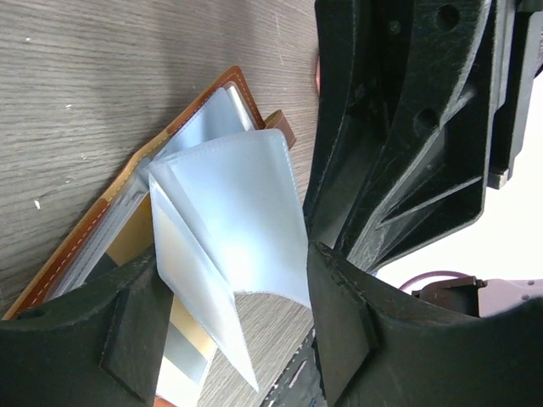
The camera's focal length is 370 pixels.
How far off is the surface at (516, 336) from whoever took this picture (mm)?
41mm
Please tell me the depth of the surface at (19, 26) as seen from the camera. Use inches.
4.3in
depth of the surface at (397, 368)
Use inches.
2.5in
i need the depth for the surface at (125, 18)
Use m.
0.150m
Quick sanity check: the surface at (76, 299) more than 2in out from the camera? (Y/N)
Y
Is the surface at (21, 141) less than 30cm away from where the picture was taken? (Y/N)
Y
